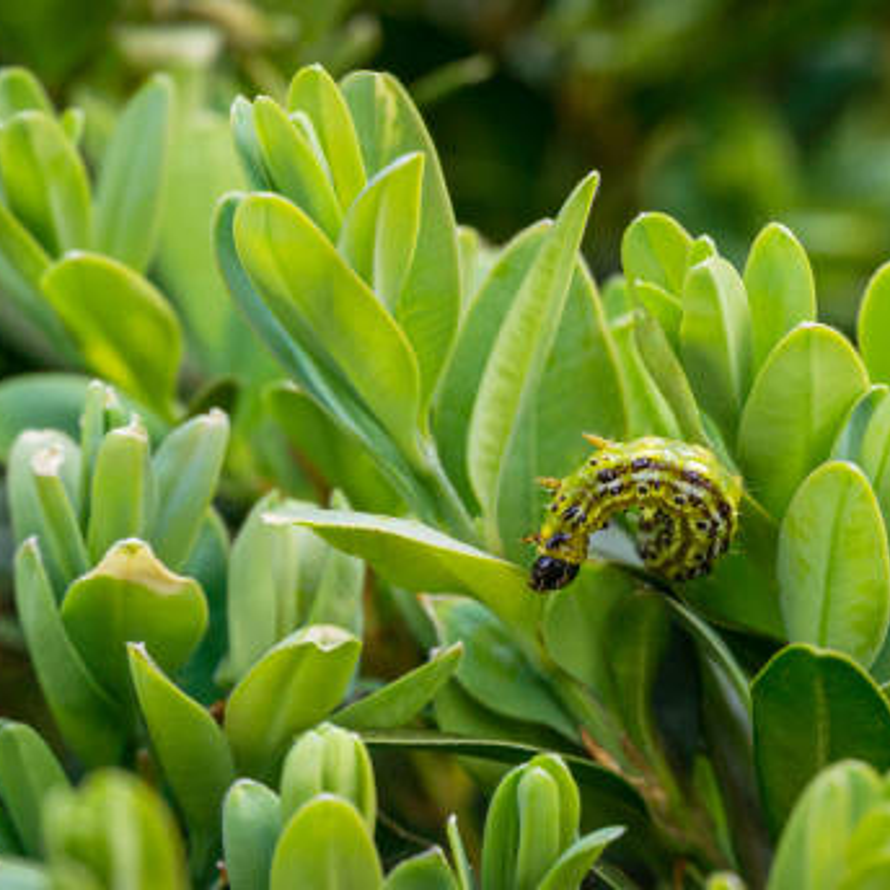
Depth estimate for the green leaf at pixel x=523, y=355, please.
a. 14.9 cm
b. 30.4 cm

a. 14.9 cm

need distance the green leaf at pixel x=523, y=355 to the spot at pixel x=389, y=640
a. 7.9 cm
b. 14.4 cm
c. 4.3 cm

c. 4.3 cm

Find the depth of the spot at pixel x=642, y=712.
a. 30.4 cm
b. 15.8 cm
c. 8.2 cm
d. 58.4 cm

b. 15.8 cm

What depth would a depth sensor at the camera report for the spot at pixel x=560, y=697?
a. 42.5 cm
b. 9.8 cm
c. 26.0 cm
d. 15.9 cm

d. 15.9 cm

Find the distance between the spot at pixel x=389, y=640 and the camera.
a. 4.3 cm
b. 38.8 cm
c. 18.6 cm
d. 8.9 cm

c. 18.6 cm

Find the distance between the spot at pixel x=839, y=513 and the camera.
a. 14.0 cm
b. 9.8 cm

a. 14.0 cm

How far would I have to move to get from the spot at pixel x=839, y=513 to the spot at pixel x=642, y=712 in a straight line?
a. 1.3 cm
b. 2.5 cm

b. 2.5 cm

